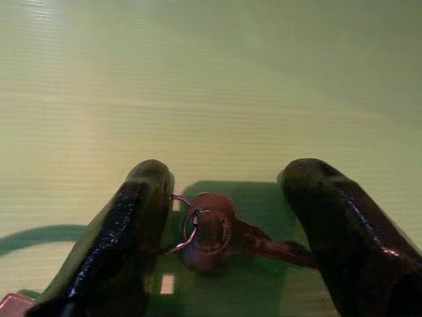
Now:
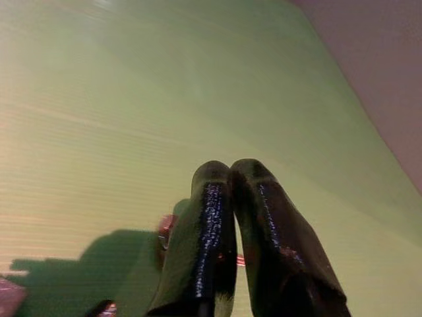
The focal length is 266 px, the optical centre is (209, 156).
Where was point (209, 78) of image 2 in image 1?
[245, 13]
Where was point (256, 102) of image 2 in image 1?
[319, 34]
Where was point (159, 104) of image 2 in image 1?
[174, 61]
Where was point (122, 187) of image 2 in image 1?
hidden
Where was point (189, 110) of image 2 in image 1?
[218, 63]
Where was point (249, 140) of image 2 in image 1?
[312, 91]
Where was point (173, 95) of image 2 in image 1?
[194, 46]
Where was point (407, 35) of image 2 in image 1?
out of view
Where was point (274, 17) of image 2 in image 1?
out of view
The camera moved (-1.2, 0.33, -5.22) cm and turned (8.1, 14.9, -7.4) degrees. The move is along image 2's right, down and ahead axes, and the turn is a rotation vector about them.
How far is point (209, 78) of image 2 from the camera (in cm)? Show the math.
Same point in image 1: (245, 13)
Lens distortion: small
Corrected for the turn = (245, 13) rotated by (-8.1, -14.9, 7.4) degrees = (190, 60)
Disparity in x = 190 - 209 = -19 px
Pixels from centre = 190 - 209 = -19 px
Depth = (focal length * move right - pixels from centre * move ahead) / disparity = (266 * (-1.2) - (-19) * (-5.22)) / (-19) = (-319.2 - 99.18) / (-19) = -418.38 / (-19) = 22.0 cm
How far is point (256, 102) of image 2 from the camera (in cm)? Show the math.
Same point in image 1: (319, 34)
Lens distortion: small
Corrected for the turn = (319, 34) rotated by (-8.1, -14.9, 7.4) degrees = (252, 93)
Disparity in y = 93 - 102 = -9 px, too small to triangulate
Depth ≈ 23.9 cm
